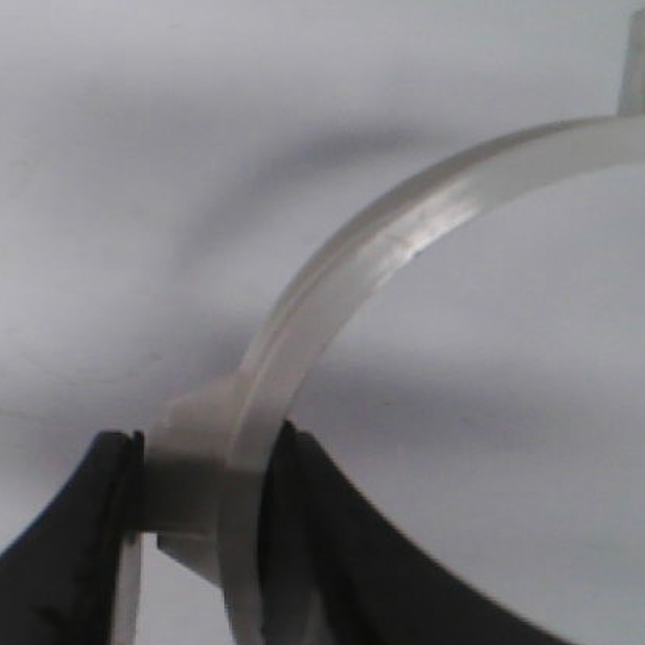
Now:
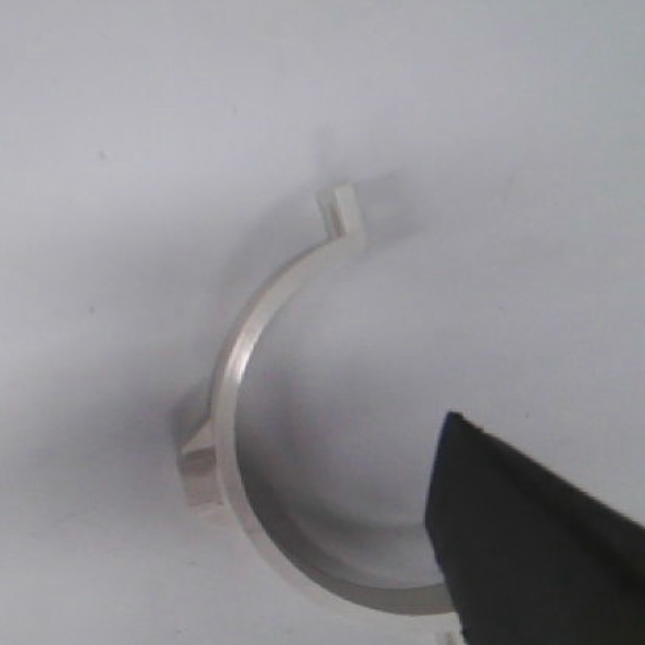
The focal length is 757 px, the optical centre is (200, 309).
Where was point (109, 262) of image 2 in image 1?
out of view
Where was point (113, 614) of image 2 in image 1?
out of view
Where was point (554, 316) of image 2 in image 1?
out of view
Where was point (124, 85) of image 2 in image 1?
out of view
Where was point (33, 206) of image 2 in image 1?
out of view
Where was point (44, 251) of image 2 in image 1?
out of view
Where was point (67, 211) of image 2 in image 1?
out of view
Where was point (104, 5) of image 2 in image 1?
out of view
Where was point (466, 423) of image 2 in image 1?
on the gripper
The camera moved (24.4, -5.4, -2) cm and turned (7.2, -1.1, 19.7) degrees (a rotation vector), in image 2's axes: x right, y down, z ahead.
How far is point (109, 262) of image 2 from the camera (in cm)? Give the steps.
Match in image 1: out of view, so can't triangulate
Estimated depth ≈ 23.1 cm
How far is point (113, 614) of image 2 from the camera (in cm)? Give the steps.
Match in image 1: out of view, so can't triangulate
Estimated depth ≈ 23.4 cm
